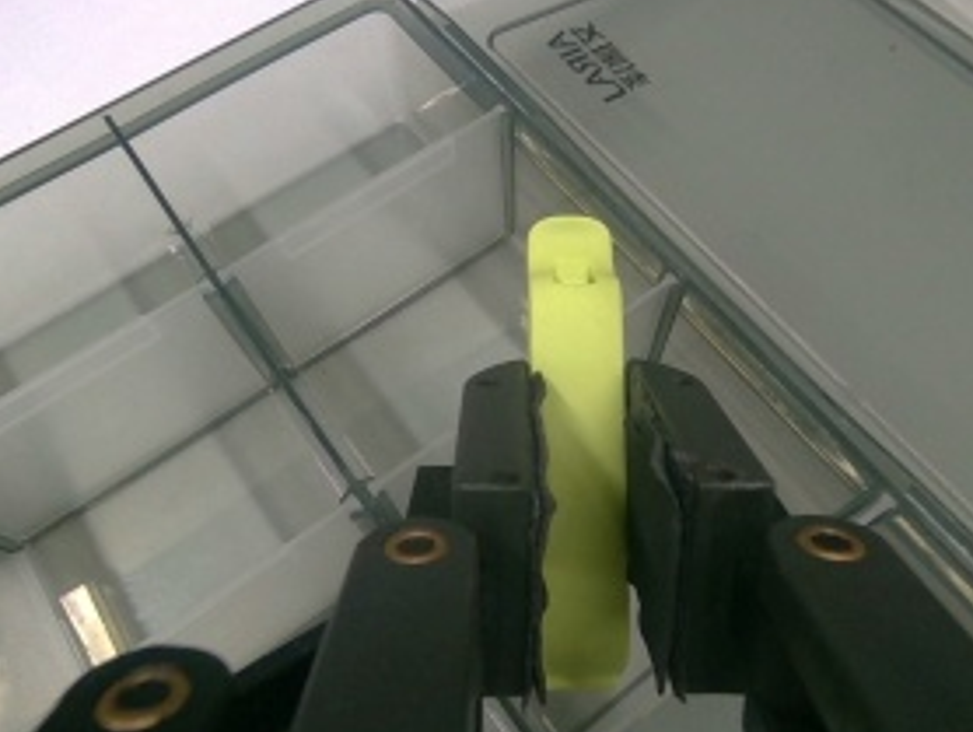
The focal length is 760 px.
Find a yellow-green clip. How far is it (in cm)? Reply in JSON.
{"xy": [575, 467], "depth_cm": 9.1}
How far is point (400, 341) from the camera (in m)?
0.172
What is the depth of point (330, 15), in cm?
16.1
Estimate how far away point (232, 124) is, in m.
0.162
